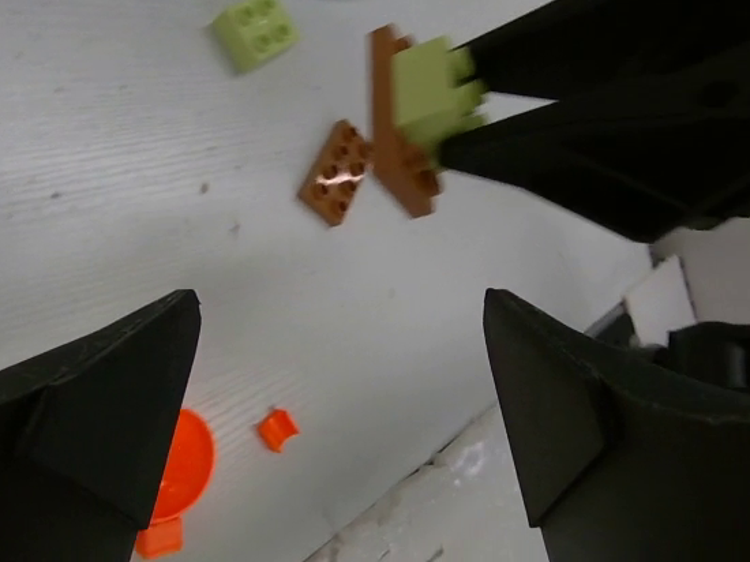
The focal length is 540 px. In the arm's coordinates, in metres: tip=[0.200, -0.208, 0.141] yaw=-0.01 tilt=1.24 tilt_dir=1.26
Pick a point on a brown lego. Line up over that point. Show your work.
Brown lego: pixel (337, 172)
Going straight down, the gripper lands at: (157, 329)
Error right in the image ≈ 0.097 m
Error up in the image ≈ 0.098 m
Image right, in the arm's axes = (cos(yaw), sin(yaw)) = (cos(-0.01), sin(-0.01)) = (1.000, -0.010)
Image up, in the arm's axes = (-sin(yaw), cos(yaw)) = (0.010, 1.000)
Move = error right × image right + error up × image up = 0.097 × (1.000, -0.010) + 0.098 × (0.010, 1.000) = (0.098, 0.097) m
Target = tip + move = (0.200, -0.208) + (0.098, 0.097) = (0.298, -0.111) m
Distance to move = √(0.098² + 0.097²) = 0.138 m
Lined up already (within 0.02 m)? 0.138 ≥ 0.02, so no
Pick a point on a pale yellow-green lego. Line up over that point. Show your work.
Pale yellow-green lego: pixel (255, 30)
Going straight down, the gripper lands at: (157, 329)
Error right in the image ≈ 0.031 m
Error up in the image ≈ 0.162 m
Image right, in the arm's axes = (cos(yaw), sin(yaw)) = (cos(-0.01), sin(-0.01)) = (1.000, -0.010)
Image up, in the arm's axes = (-sin(yaw), cos(yaw)) = (0.010, 1.000)
Move = error right × image right + error up × image up = 0.031 × (1.000, -0.010) + 0.162 × (0.010, 1.000) = (0.033, 0.162) m
Target = tip + move = (0.200, -0.208) + (0.033, 0.162) = (0.233, -0.046) m
Distance to move = √(0.033² + 0.162²) = 0.165 m
Lined up already (within 0.02 m)? 0.165 ≥ 0.02, so no
